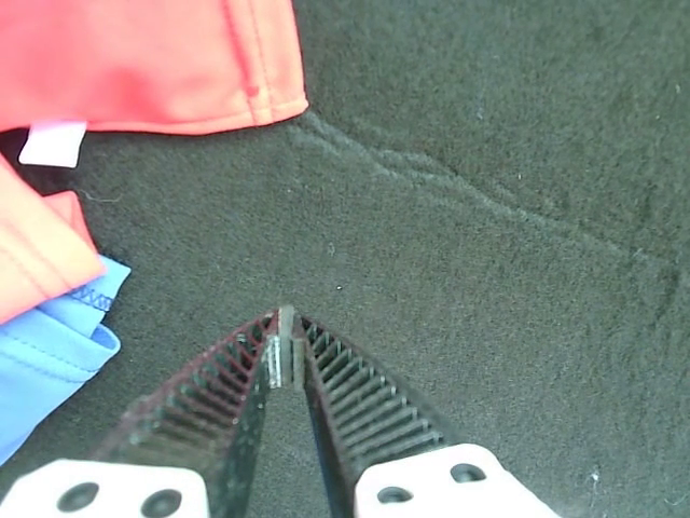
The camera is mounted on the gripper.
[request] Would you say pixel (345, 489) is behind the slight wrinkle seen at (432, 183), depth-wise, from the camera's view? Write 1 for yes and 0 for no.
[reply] 0
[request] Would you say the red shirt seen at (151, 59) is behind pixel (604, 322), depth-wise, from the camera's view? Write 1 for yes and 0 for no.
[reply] 0
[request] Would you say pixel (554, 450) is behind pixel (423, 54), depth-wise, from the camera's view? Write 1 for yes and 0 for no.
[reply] 1
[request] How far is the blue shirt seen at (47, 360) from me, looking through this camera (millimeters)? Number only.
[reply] 168
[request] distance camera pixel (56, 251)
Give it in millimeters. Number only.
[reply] 155
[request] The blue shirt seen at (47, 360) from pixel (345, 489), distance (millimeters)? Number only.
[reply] 134
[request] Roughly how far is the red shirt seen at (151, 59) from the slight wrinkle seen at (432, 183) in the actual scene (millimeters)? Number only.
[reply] 106
